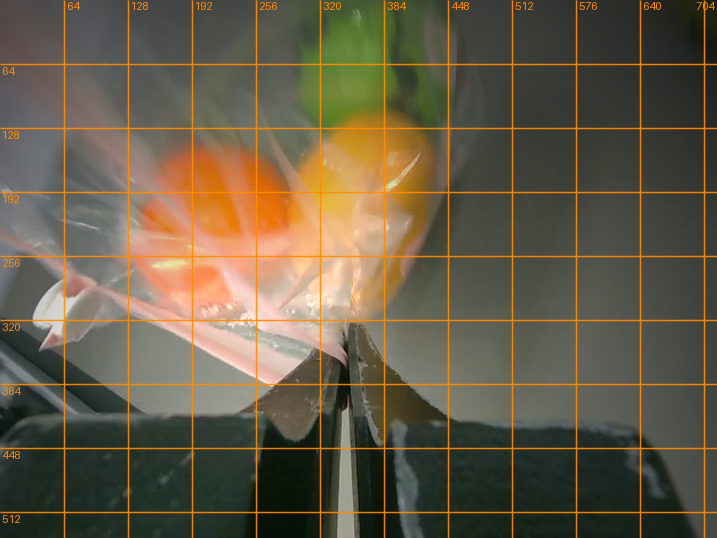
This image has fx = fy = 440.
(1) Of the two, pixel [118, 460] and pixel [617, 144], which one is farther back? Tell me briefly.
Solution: pixel [617, 144]
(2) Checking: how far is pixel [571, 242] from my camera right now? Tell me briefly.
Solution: 26.3 centimeters or so.
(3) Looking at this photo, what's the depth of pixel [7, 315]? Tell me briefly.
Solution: Around 58.4 centimeters.
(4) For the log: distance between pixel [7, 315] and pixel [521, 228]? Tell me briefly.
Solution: I get 65.8 centimeters.
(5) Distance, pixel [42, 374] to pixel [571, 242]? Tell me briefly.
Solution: Around 57.5 centimeters.
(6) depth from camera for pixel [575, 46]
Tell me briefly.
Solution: 29.0 centimeters or so.
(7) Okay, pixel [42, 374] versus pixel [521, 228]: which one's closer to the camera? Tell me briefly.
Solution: The closer one is pixel [521, 228].
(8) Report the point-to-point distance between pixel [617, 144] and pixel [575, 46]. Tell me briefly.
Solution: Straight line: 7.9 centimeters.
